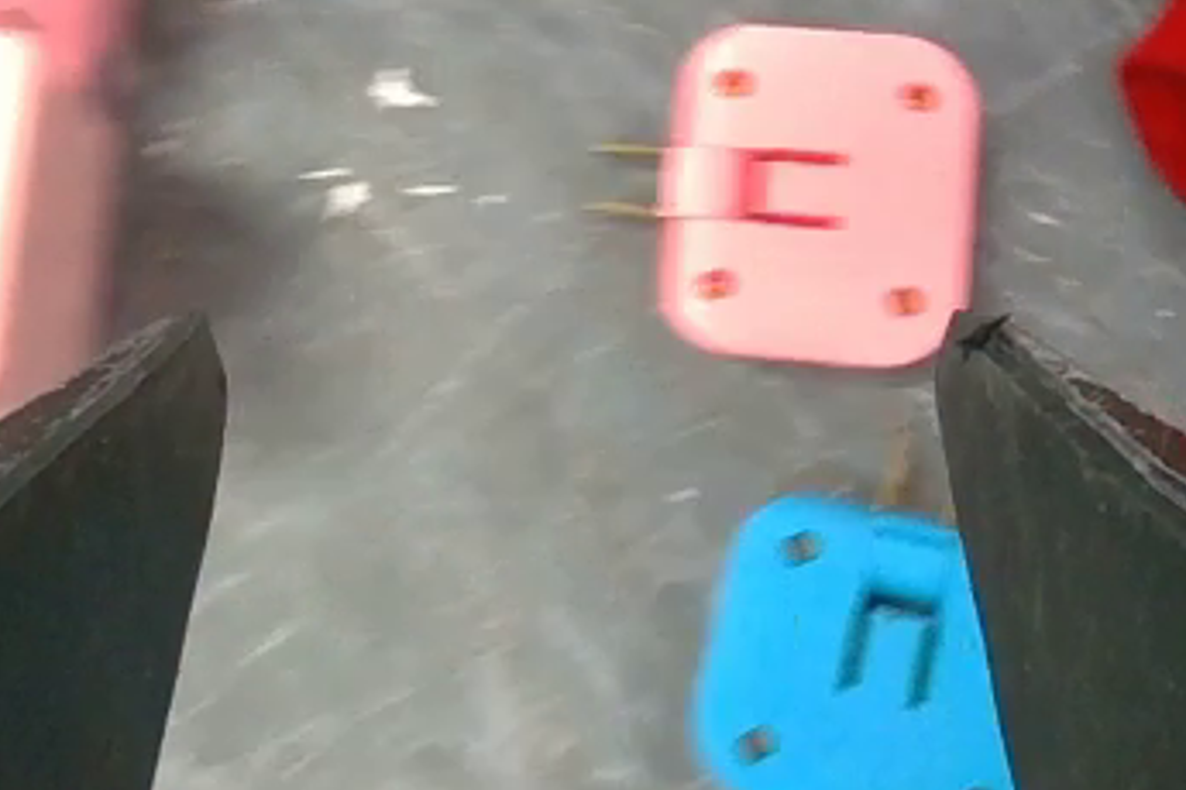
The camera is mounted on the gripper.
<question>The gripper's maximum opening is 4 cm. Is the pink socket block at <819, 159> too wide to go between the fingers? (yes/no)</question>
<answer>yes</answer>
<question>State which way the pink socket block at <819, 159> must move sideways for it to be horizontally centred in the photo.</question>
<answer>left</answer>
